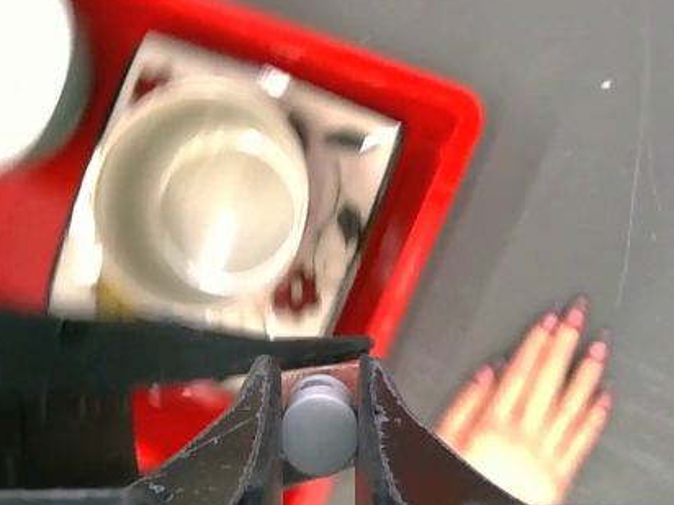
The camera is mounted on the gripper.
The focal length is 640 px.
1. How far is the point at (653, 378) from where the picture was taken?
409 millimetres
2. how far apart the point at (653, 378) and the point at (462, 399)
124 millimetres
3. Tell me the distance between the point at (529, 77) and the point at (480, 193).
85 millimetres
